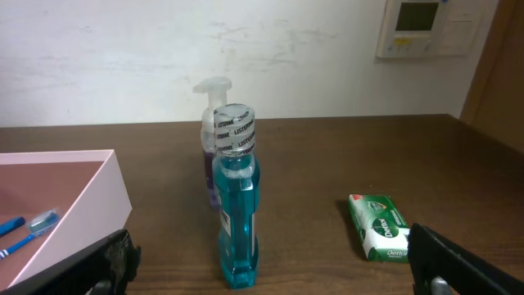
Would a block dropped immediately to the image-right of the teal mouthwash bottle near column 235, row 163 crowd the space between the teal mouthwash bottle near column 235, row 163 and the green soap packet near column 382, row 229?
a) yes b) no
a)
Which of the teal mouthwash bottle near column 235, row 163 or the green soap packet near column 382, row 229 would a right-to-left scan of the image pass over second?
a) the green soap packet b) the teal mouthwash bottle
b)
